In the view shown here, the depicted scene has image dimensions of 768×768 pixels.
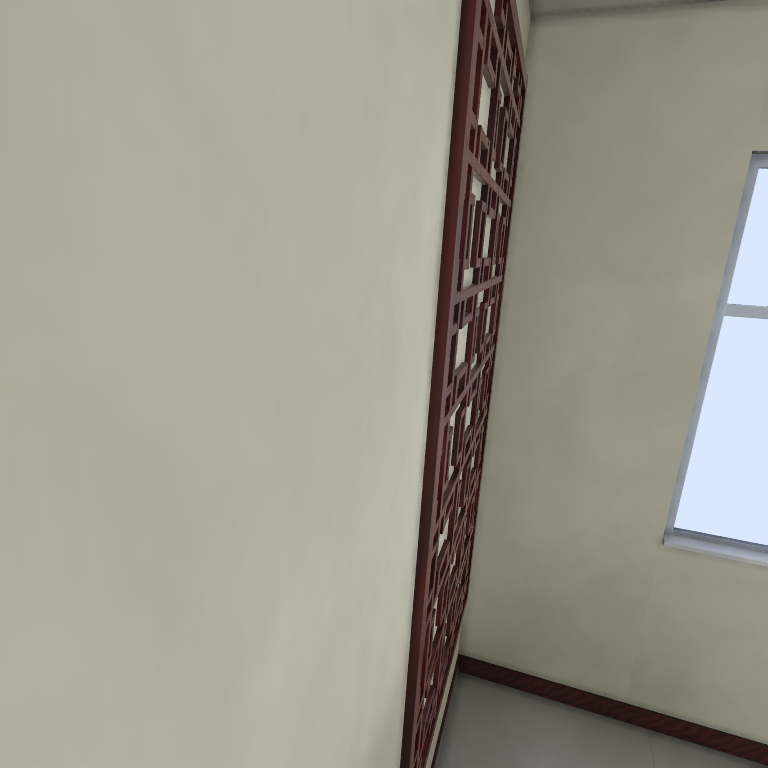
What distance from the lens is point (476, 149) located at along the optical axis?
0.926m

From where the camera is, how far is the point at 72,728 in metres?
0.219

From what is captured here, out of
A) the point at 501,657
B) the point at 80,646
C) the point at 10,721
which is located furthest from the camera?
the point at 501,657

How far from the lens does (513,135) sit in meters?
1.451

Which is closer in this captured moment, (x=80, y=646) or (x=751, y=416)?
(x=80, y=646)

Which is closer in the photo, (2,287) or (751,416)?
(2,287)

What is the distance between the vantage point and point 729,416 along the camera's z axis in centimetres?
174.0

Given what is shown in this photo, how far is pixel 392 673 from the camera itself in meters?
0.885

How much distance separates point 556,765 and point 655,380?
1500mm

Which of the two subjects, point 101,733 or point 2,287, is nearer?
point 2,287

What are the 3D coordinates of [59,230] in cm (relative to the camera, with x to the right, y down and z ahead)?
(-12.0, -5.7, 18.3)

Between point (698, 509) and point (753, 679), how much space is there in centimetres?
68.6

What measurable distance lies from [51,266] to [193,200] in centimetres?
8.6

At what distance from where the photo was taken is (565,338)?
1790mm

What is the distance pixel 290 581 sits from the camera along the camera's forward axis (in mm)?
418

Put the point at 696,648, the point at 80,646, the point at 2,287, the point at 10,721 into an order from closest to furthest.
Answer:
1. the point at 2,287
2. the point at 10,721
3. the point at 80,646
4. the point at 696,648

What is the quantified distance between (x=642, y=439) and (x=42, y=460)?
1.931 m

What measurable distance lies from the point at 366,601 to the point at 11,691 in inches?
20.09

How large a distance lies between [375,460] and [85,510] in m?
0.416

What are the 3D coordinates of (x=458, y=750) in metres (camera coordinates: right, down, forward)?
(0.289, 1.420, 1.916)

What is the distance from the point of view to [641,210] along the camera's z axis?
1.620m

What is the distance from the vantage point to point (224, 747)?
0.350 m

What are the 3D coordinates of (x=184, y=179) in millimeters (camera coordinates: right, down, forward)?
(-97, -99, 240)
